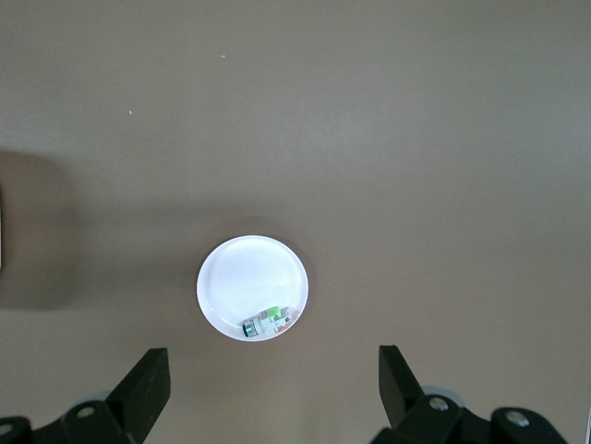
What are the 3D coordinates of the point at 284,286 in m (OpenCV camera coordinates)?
(-0.022, 0.107, 0.613)

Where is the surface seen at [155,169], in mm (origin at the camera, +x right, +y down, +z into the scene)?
(-227, -86, 569)

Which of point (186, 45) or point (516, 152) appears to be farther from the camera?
point (516, 152)

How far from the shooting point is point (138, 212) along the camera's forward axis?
1.896 ft

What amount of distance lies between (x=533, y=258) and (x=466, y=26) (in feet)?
1.373

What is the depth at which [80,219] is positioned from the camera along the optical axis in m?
0.573

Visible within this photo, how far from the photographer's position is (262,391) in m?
0.647

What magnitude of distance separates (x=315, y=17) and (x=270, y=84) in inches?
4.88

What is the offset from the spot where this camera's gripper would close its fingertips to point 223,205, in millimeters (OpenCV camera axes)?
(-111, -89, 423)

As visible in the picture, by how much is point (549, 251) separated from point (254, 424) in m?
0.628

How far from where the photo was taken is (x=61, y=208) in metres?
0.567

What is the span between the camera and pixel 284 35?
1.807 feet

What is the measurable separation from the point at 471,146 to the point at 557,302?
0.343 metres

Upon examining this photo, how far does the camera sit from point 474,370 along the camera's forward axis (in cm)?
67.4

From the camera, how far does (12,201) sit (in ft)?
1.836

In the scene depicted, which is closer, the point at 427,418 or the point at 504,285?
the point at 427,418

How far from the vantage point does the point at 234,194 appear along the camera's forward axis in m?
0.585

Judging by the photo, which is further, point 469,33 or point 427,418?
point 469,33

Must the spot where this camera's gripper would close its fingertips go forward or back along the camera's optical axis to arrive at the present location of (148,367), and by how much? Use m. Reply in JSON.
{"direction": "back", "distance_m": 0.033}

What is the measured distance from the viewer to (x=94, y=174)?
1.846 ft

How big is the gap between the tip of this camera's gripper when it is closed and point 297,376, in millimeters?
531

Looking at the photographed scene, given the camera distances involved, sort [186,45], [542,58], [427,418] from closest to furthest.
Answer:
[427,418], [186,45], [542,58]

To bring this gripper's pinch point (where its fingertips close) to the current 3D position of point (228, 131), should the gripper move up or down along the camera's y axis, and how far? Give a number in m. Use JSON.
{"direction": "up", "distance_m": 0.205}

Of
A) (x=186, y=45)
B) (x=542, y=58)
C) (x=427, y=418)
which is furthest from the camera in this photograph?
(x=542, y=58)

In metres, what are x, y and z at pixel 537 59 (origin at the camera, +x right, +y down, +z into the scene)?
(0.399, -0.271, 0.586)

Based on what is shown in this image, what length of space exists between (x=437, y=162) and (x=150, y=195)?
1.570ft

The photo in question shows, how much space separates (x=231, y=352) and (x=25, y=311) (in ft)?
1.144
